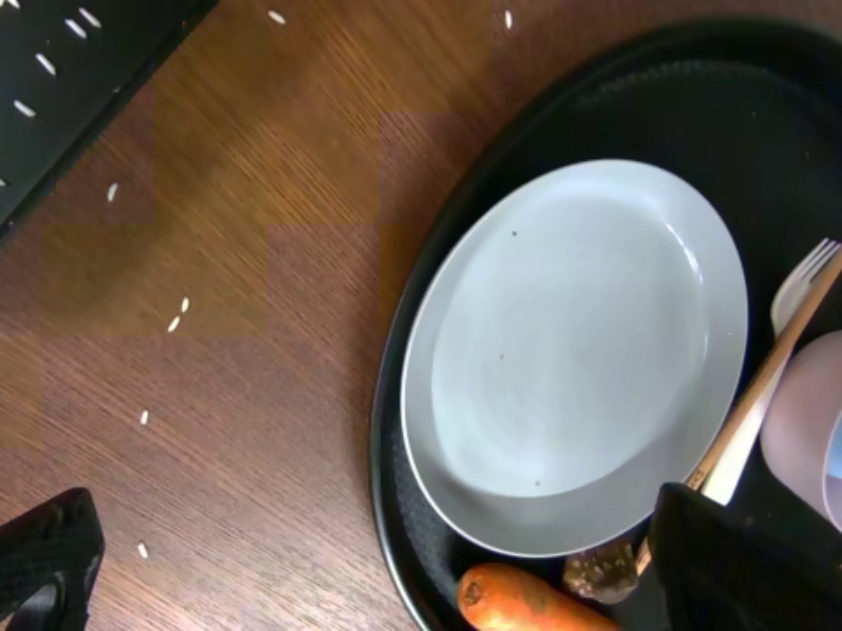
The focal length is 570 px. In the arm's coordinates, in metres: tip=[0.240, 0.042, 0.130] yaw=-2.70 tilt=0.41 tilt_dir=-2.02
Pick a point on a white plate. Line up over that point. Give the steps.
White plate: pixel (576, 353)
Where the gripper would land: (264, 329)
Error right in the picture ≈ 0.149 m
Error up in the picture ≈ -0.020 m
Picture right, in the arm's axes = (cos(yaw), sin(yaw)) = (cos(-2.70), sin(-2.70)) = (-0.904, -0.427)
Picture up, in the arm's axes = (-sin(yaw), cos(yaw)) = (0.427, -0.904)
Move = error right * picture right + error up * picture up = 0.149 * (-0.904, -0.427) + (-0.020) * (0.427, -0.904) = (-0.143, -0.046) m
Target = tip + move = (0.240, 0.042) + (-0.143, -0.046) = (0.097, -0.004) m
Distance to move = sqrt((-0.143)^2 + (-0.046)^2) = 0.150 m
Already lined up (within 0.02 m)? 0.150 >= 0.02, so no
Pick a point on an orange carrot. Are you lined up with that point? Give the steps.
Orange carrot: pixel (509, 602)
Where the gripper would land: (264, 329)
Error right in the picture ≈ 0.106 m
Error up in the picture ≈ -0.131 m
Picture right, in the arm's axes = (cos(yaw), sin(yaw)) = (cos(-2.70), sin(-2.70)) = (-0.904, -0.427)
Picture up, in the arm's axes = (-sin(yaw), cos(yaw)) = (0.427, -0.904)
Move = error right * picture right + error up * picture up = 0.106 * (-0.904, -0.427) + (-0.131) * (0.427, -0.904) = (-0.152, 0.073) m
Target = tip + move = (0.240, 0.042) + (-0.152, 0.073) = (0.088, 0.115) m
Distance to move = sqrt((-0.152)^2 + 0.073^2) = 0.169 m
Lined up (within 0.02 m)? 0.169 >= 0.02, so no
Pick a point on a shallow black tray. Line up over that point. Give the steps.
Shallow black tray: pixel (742, 104)
Where the gripper would land: (264, 329)
Error right in the picture ≈ 0.234 m
Error up in the picture ≈ 0.100 m
Picture right, in the arm's axes = (cos(yaw), sin(yaw)) = (cos(-2.70), sin(-2.70)) = (-0.904, -0.427)
Picture up, in the arm's axes = (-sin(yaw), cos(yaw)) = (0.427, -0.904)
Move = error right * picture right + error up * picture up = 0.234 * (-0.904, -0.427) + 0.100 * (0.427, -0.904) = (-0.169, -0.190) m
Target = tip + move = (0.240, 0.042) + (-0.169, -0.190) = (0.071, -0.148) m
Distance to move = sqrt((-0.169)^2 + (-0.190)^2) = 0.254 m
Already lined up (within 0.02 m)? 0.254 >= 0.02, so no
